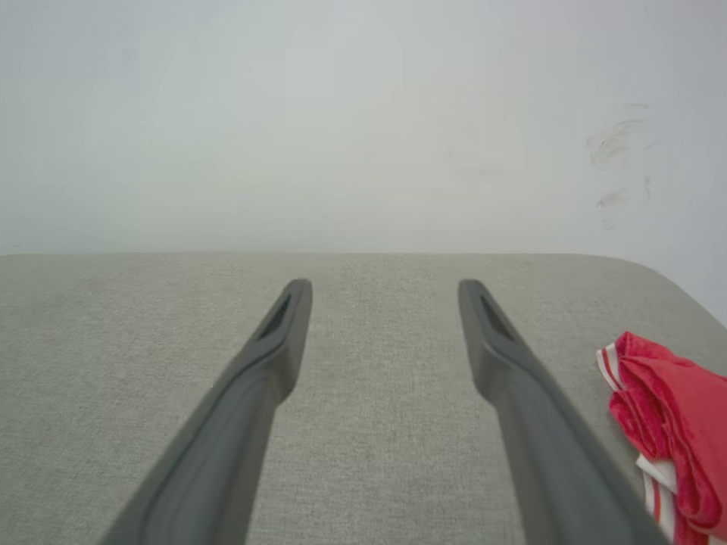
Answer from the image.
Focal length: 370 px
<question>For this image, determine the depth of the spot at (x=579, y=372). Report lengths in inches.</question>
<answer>11.4</answer>
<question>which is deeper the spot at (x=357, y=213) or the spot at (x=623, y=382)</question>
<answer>spot at (x=357, y=213)</answer>
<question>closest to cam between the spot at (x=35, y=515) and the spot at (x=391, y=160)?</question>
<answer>spot at (x=35, y=515)</answer>
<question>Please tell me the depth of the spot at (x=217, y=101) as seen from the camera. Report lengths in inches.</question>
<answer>22.9</answer>
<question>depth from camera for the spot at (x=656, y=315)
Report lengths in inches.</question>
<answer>13.9</answer>
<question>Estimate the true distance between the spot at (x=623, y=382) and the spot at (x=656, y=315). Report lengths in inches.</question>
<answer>6.2</answer>
